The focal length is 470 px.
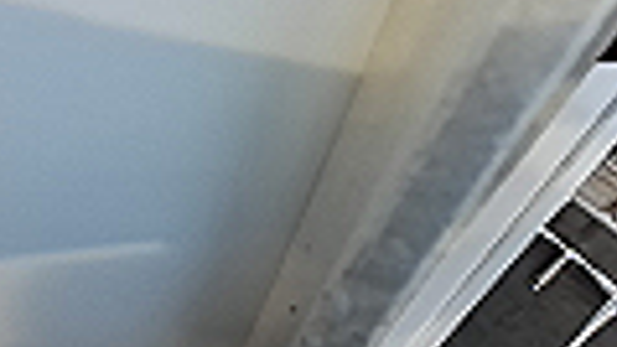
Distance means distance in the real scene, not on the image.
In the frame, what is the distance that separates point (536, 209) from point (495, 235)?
0.230ft

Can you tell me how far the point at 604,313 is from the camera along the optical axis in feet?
5.809

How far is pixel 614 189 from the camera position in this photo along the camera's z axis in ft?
6.021

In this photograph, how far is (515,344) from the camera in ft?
4.953

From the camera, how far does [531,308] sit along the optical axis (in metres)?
1.680

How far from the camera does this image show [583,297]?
182.2cm

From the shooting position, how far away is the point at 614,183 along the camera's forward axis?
6.138 feet

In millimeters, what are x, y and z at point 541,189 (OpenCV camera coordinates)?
(202, 14, 401)

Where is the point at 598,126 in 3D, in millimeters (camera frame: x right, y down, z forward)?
(231, -37, 369)

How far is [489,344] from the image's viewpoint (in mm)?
1474

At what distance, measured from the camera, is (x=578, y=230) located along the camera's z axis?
6.648 ft

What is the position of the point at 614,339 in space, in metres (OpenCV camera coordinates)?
(1.138, 0.617, 1.677)

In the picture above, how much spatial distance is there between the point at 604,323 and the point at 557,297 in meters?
0.192

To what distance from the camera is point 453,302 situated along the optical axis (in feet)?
1.700
